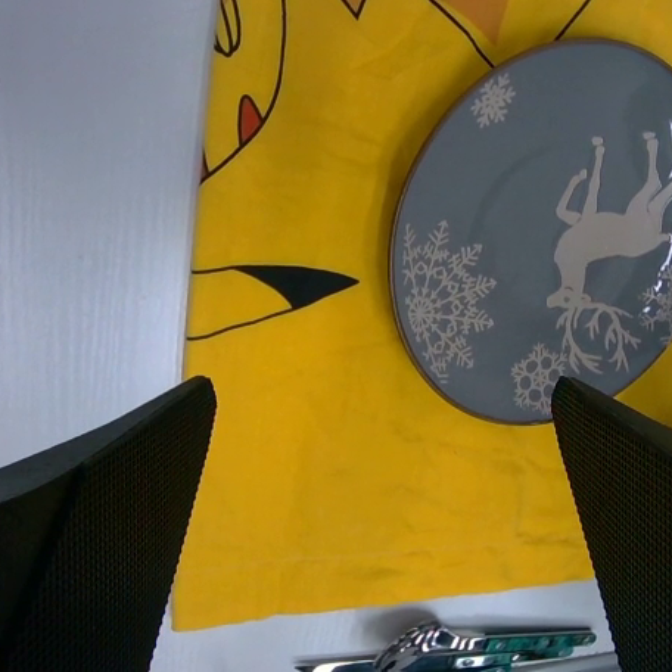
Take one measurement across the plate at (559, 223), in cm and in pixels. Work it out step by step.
Real size ~ 21.0 cm
Edge pixels: (482, 416), (630, 46)
Size in the image = sqrt((630 - 482)**2 + (416 - 46)**2) = 399 px
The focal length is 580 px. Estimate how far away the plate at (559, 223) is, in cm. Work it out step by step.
Depth = focal length * real size / size in the image = 580 * 21.0 / 399 = 30.5 cm
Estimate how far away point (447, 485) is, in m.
0.36
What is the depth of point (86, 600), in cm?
8.9
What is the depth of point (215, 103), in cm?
24.7
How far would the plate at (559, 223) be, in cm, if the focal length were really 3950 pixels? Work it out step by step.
Depth = focal length * real size / size in the image = 3950 * 21.0 / 399 = 207.9 cm
